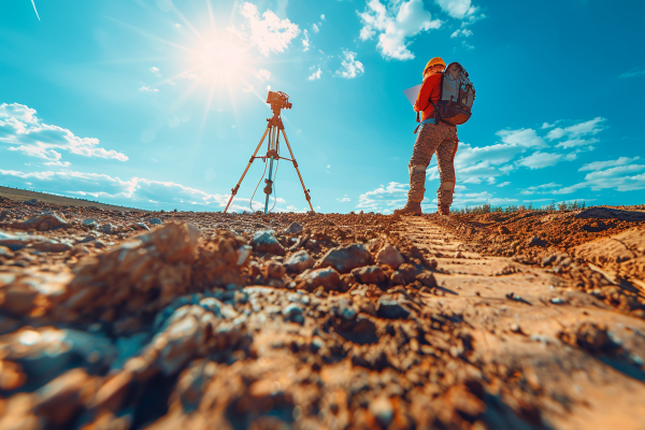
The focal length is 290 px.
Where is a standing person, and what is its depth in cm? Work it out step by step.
Pixel: (431, 145)
Opposite edges: (420, 213), (434, 57)
Span in pixels = √((434 - 420)² + (213 - 57)²) = 157 px
Physical span ≈ 170.5 cm
Distance from the camera = focal length × physical span / span in pixels = 290 × 170.5 / 157 = 314.9 cm
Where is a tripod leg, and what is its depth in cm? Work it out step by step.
Pixel: (245, 170)
Opposite edges: (224, 212), (269, 127)
Span in pixels = √((269 - 224)² + (212 - 127)²) = 96 px
Physical span ≈ 119.1 cm
Distance from the camera = focal length × physical span / span in pixels = 290 × 119.1 / 96 = 359.8 cm
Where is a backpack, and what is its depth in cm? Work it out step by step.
Pixel: (454, 96)
Opposite edges: (450, 124), (458, 63)
Span in pixels = √((458 - 450)² + (124 - 63)²) = 62 px
Physical span ≈ 64.0 cm
Distance from the camera = focal length × physical span / span in pixels = 290 × 64.0 / 62 = 299.4 cm
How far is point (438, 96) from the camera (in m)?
3.004
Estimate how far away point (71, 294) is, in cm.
103.2
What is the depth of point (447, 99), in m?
2.992
